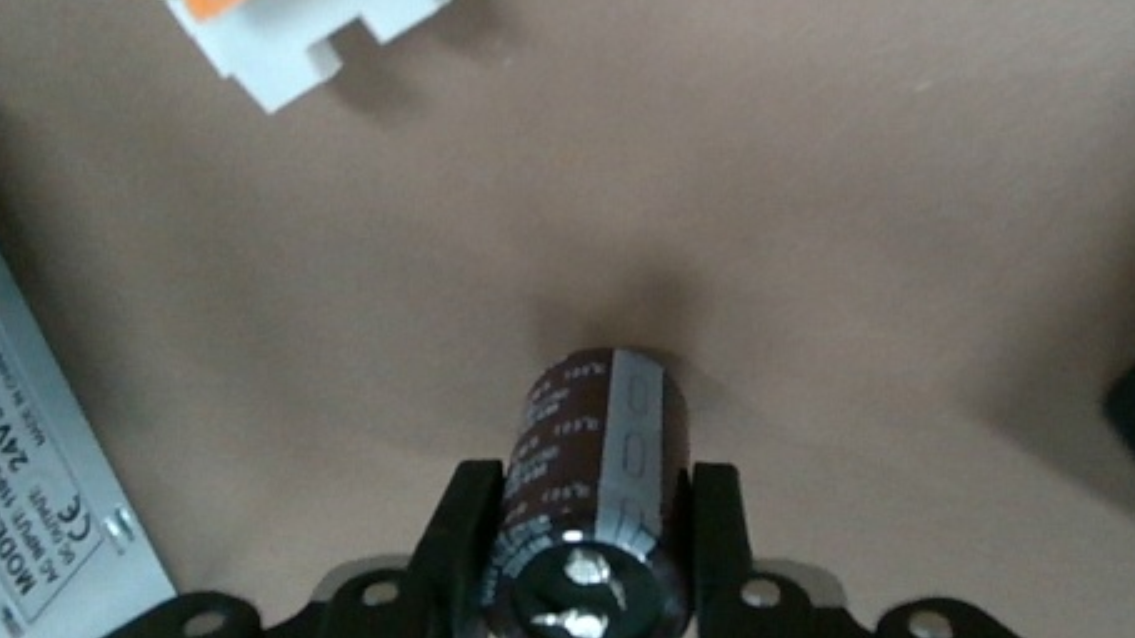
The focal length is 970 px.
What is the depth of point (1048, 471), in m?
0.18
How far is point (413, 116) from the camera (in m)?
0.16
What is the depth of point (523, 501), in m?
0.14
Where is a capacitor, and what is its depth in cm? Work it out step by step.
Location: (583, 589)
Opposite edges: (501, 512), (683, 512)
Size in pixels = 683 - 501 = 182 px
Actual size ≈ 2.6 cm
Distance from the camera = focal length * actual size / size in pixels = 970 * 2.6 / 182 = 13.9 cm
